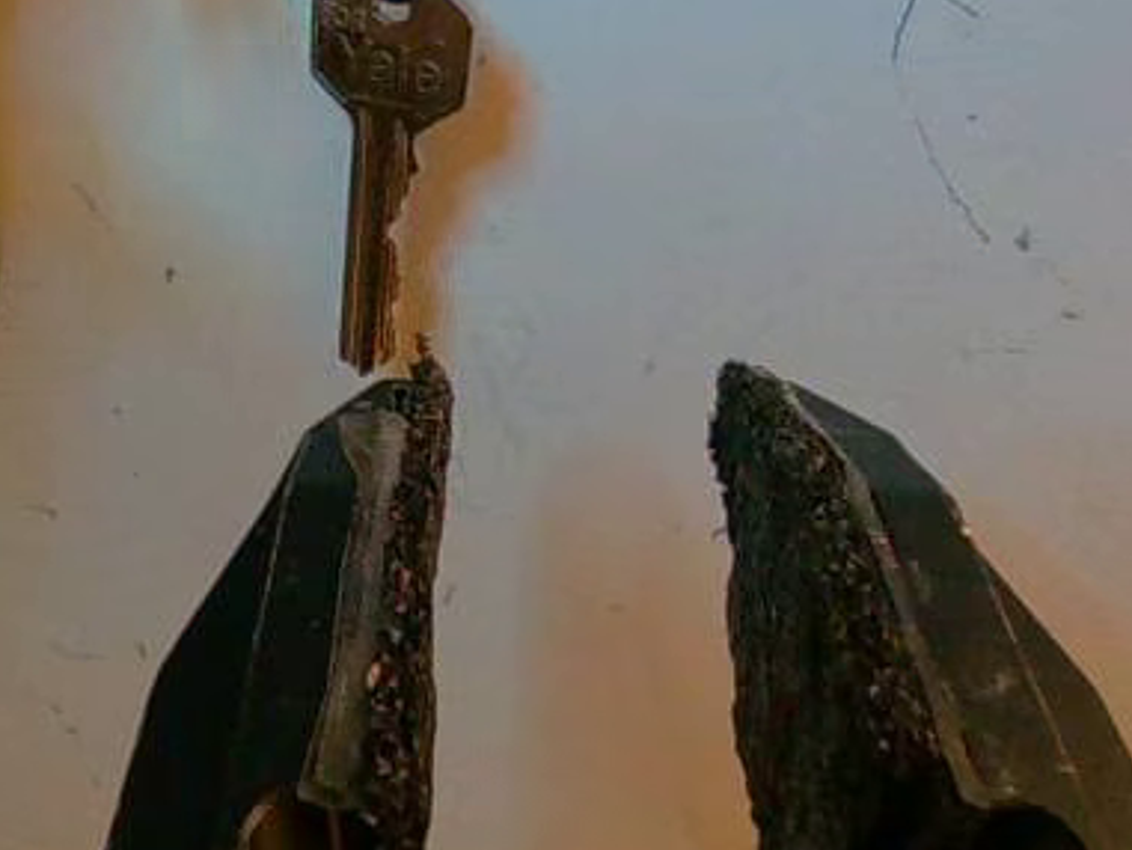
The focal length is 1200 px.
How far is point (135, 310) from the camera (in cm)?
16.8
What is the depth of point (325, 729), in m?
0.069
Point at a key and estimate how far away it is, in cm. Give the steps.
Position in the image: (390, 60)
Edges: (392, 4), (392, 355)
Apparent size = 355 − 4 = 351 px
Actual size ≈ 4.6 cm
Depth = focal length × actual size / apparent size = 1200 × 4.6 / 351 = 15.7 cm
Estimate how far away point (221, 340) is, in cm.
16.6
